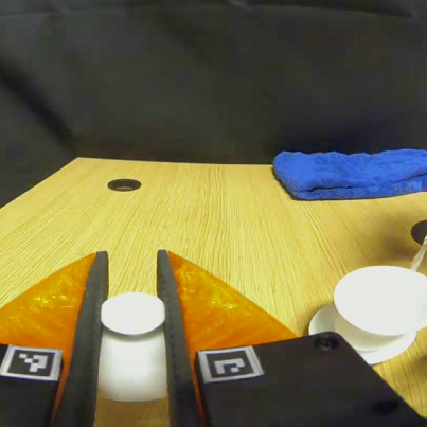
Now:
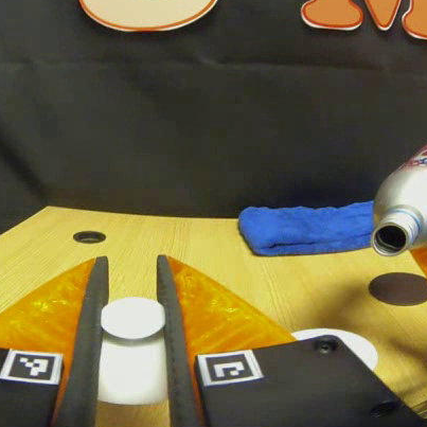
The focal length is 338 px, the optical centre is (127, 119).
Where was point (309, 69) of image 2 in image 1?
[339, 13]
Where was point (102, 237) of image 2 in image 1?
[137, 185]
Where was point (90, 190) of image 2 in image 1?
[122, 138]
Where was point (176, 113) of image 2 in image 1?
[208, 57]
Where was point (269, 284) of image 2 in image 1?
[312, 226]
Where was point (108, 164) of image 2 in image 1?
[140, 112]
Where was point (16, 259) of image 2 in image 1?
[52, 209]
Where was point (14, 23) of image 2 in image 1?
out of view
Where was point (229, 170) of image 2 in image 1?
[263, 115]
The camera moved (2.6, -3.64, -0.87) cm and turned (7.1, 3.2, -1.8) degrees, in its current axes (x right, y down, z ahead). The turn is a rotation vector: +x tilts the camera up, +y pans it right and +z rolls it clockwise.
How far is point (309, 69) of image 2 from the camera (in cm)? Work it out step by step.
Same point in image 1: (339, 13)
Lens distortion: too large to triangulate
Estimated depth ~ 54.5 cm
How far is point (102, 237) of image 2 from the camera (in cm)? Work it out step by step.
Same point in image 1: (137, 185)
Lens distortion: too large to triangulate
Estimated depth ~ 56.5 cm
